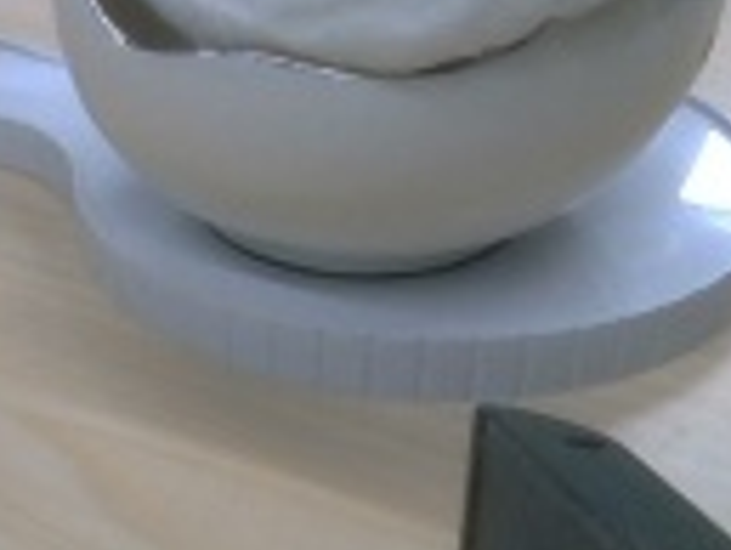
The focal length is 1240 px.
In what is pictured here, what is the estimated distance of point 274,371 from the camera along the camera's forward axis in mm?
259

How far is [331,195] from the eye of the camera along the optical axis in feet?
0.776

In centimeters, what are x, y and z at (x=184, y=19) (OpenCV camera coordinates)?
(-3.3, -4.6, 22.8)

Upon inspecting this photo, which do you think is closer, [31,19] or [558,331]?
[558,331]

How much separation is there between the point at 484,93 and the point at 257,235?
0.058m

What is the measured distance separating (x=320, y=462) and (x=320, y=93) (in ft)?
0.226

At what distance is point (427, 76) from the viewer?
21.9 cm

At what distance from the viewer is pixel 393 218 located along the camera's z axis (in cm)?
24.2

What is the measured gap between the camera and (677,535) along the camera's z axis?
0.084 metres

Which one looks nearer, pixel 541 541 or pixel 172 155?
pixel 541 541

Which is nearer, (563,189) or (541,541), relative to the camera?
(541,541)

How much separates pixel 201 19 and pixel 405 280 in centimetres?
7.4

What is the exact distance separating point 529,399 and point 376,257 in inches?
1.65

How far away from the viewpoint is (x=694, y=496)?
9.26 inches

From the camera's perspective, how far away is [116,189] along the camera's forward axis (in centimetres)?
30.0

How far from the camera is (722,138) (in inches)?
13.44

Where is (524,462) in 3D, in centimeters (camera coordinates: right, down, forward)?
(1.1, 1.4, 9.4)

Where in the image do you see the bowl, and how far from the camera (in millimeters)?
(371, 138), 225 millimeters
